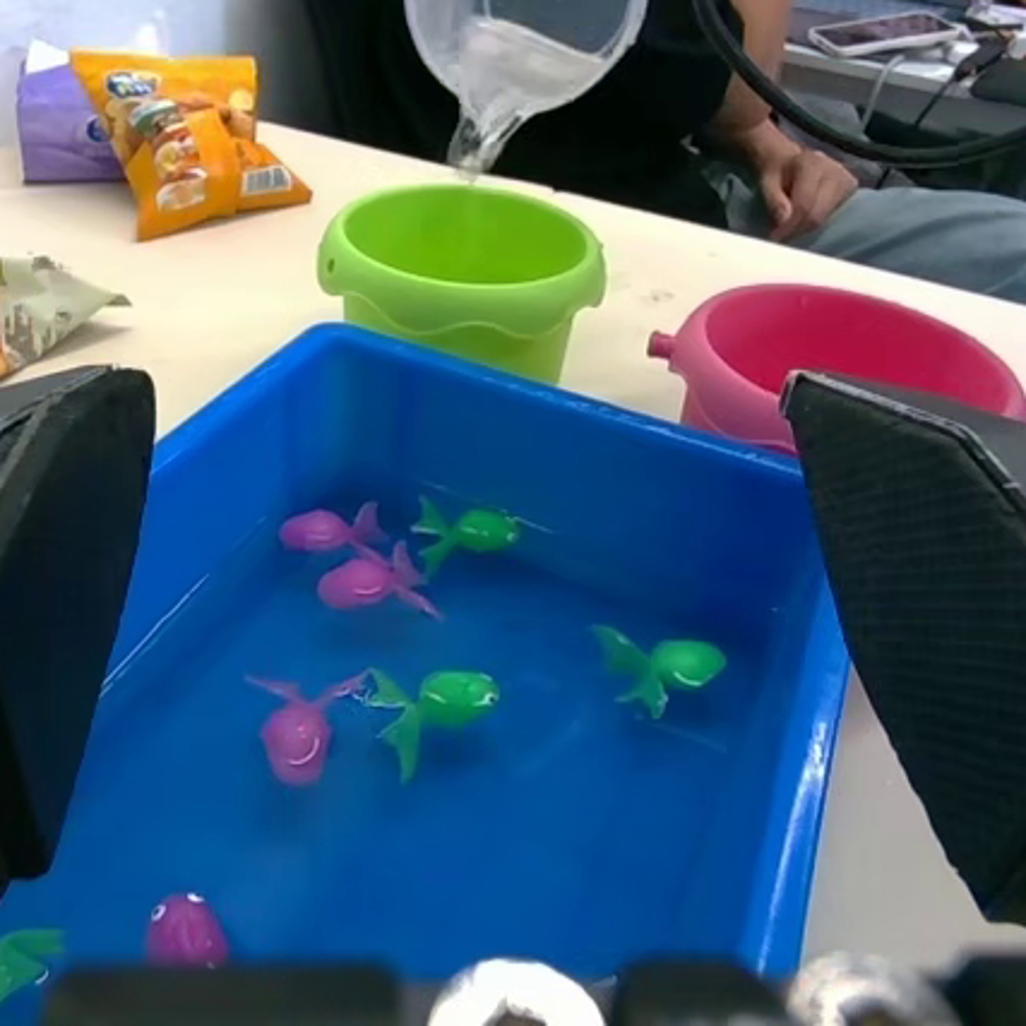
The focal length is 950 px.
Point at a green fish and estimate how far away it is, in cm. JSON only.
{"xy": [678, 664], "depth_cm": 28.2}
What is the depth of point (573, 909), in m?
0.227
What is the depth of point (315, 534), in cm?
33.0
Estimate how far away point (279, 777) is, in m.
0.253
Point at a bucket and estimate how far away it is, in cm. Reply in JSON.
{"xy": [753, 335], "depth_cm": 36.4}
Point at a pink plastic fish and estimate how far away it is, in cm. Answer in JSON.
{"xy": [294, 736], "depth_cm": 25.8}
